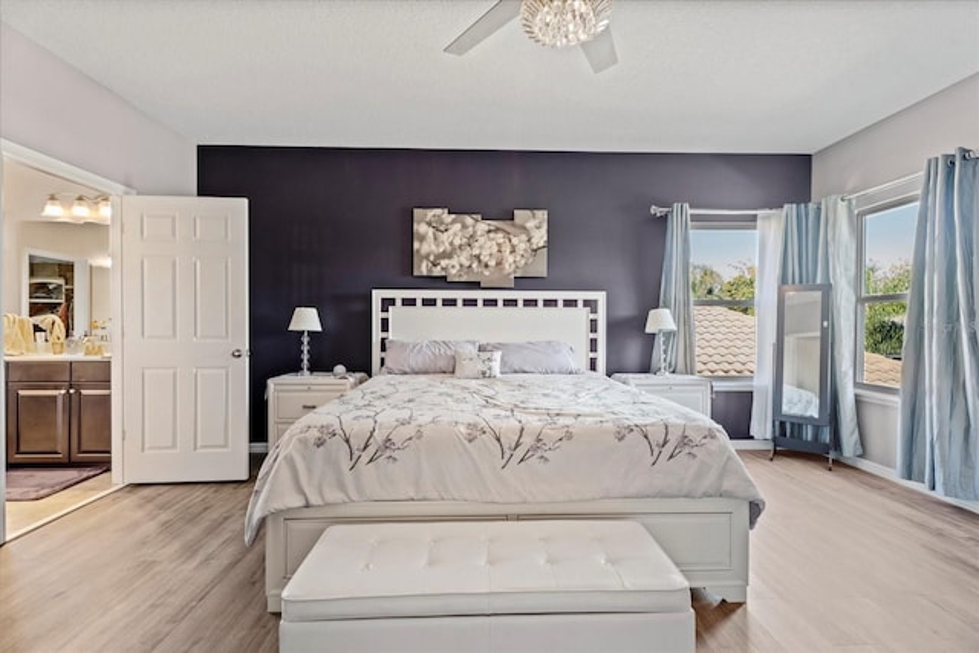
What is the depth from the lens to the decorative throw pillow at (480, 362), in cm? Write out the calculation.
Opposite edges: (455, 365), (500, 364)
Real size across the line of sight ≈ 33.9 cm
Apparent size = √((500 − 455)² + (365 − 364)²) = 45 px
Focal length ≈ 550 px
Distance from the camera = focal length × real size / apparent size = 550 × 33.9 / 45 = 414.3 cm
